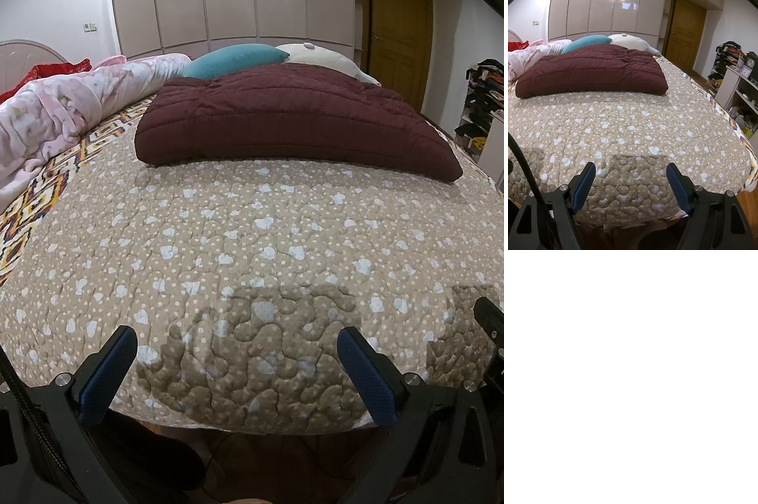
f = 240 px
<question>The tan quilt near (239, 232): more than 49 centimetres from the lens or not?</question>
<answer>no</answer>
<question>What's the camera depth reading for the teal pillow near (234, 59)? Say it as you would aloud.</question>
<answer>sixty-seven centimetres</answer>
<question>Depth reading at the folded maroon quilted garment near (289, 112)? Say it as you would aloud.</question>
<answer>twenty-six centimetres</answer>
<question>Is point (282, 355) further back in the scene than point (243, 64)?</question>
<answer>no</answer>
<question>Depth-wise, which is further back, point (102, 283) or point (156, 206)?</question>
<answer>point (156, 206)</answer>
